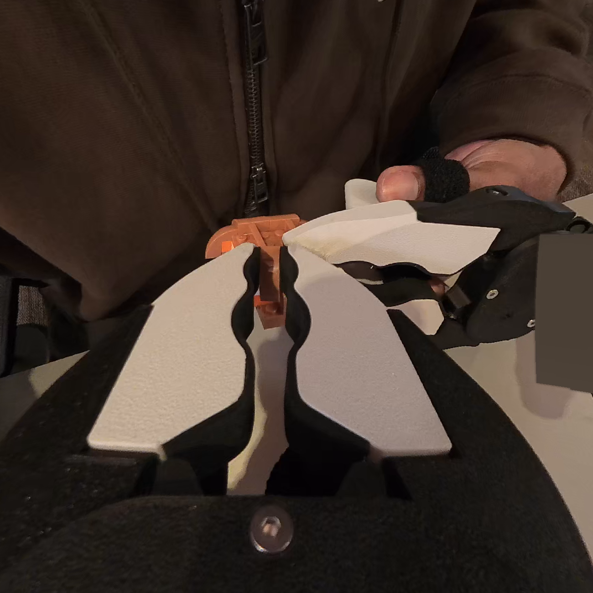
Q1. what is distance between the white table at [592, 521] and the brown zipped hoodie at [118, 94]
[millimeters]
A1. 344 mm.

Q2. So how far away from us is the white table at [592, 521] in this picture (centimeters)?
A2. 24.1 cm.

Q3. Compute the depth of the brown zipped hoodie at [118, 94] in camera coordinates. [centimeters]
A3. 14.3 cm.

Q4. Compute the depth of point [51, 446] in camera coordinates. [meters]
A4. 0.062 m.

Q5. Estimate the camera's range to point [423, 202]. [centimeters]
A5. 16.0 cm.

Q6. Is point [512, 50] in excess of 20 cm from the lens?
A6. Yes.

